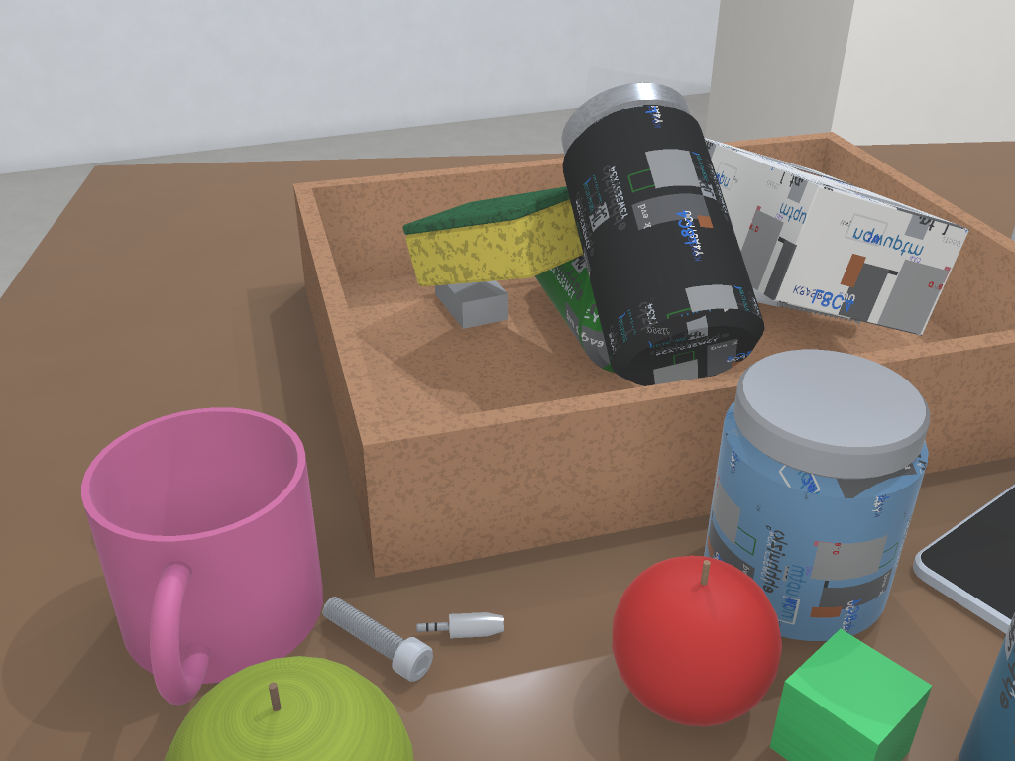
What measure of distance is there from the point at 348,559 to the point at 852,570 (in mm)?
223

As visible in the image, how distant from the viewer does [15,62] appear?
2.633m

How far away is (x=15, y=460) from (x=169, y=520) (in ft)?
0.439

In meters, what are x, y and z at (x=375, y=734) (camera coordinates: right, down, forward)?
(-0.041, 0.109, 0.308)

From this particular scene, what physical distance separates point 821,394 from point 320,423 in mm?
280

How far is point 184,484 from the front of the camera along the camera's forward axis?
448 mm

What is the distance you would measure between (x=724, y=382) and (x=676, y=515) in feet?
0.243

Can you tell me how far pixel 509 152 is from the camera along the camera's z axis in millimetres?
2922

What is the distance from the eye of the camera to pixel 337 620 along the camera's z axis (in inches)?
16.62

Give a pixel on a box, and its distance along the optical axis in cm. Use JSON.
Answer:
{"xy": [835, 242], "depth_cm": 52.1}

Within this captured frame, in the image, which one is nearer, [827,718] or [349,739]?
[349,739]

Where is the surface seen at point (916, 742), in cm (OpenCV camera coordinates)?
(15.6, 13.9, 38.2)

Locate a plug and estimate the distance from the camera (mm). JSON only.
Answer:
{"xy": [467, 625], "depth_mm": 420}

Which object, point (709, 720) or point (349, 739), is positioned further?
point (709, 720)

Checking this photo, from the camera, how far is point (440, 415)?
56.0 cm

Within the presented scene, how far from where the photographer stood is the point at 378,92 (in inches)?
118.69

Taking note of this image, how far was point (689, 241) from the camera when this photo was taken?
18.86 inches

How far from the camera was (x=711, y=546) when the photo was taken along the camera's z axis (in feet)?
1.435

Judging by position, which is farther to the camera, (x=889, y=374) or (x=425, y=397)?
(x=425, y=397)
